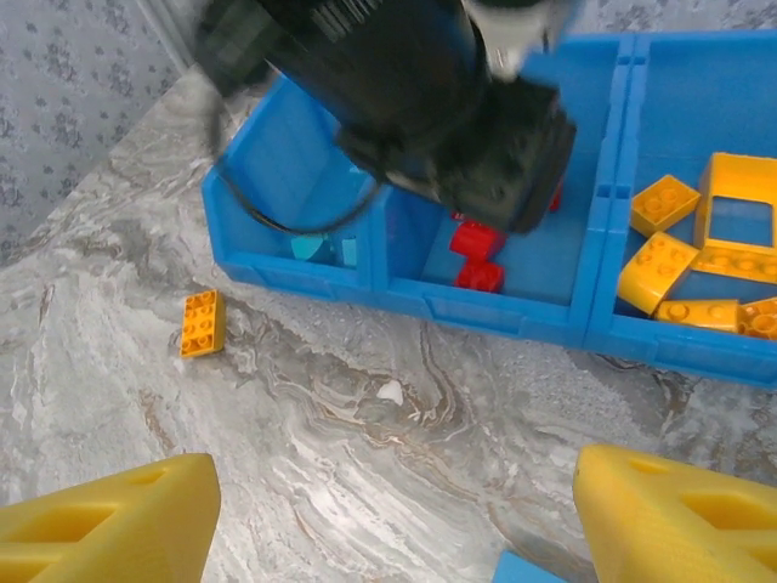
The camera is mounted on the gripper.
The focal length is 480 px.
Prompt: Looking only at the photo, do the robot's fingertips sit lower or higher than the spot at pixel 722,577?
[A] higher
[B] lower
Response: [A]

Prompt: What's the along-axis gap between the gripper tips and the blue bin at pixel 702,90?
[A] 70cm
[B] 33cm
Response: [B]

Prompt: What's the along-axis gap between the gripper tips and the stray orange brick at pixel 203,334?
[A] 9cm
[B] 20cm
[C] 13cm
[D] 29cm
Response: [D]

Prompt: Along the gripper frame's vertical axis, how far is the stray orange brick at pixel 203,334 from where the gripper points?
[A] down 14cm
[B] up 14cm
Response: [A]

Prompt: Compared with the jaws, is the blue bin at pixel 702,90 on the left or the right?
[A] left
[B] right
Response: [B]

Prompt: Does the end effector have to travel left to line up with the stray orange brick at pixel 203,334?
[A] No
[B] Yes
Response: [B]

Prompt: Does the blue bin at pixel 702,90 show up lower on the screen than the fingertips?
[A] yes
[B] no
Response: [B]

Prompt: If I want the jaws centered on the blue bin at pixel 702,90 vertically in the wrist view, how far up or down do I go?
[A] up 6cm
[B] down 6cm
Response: [A]

